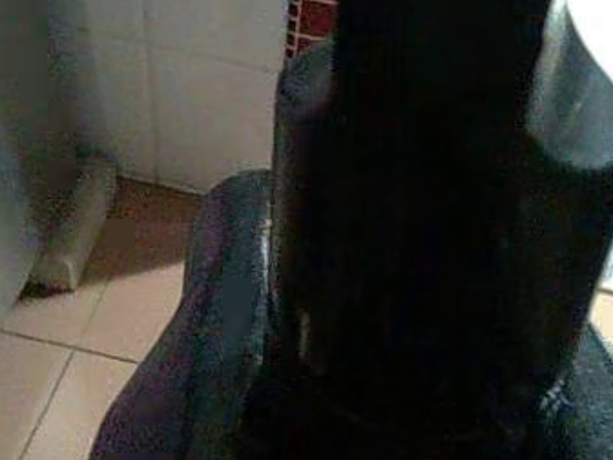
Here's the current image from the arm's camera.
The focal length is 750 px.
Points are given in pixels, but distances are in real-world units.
What distance separates the spot at pixel (398, 444) from the spot at pixel (19, 247)?
~0.882 metres
How far away from the viewer does the spot at pixel (66, 307) sit?
~0.983 metres
Which is the far one, the spot at pixel (351, 449) or the spot at pixel (8, 203)?
the spot at pixel (8, 203)
Based on this photo, what's the distance between the spot at pixel (66, 307) and the spot at pixel (8, 203)?
~0.201 metres
Tell me how far into the scene the spot at pixel (221, 303) sits, measured from the camera.
~0.067 metres
How far does the camera sit from the spot at pixel (511, 451)?
~0.062 metres
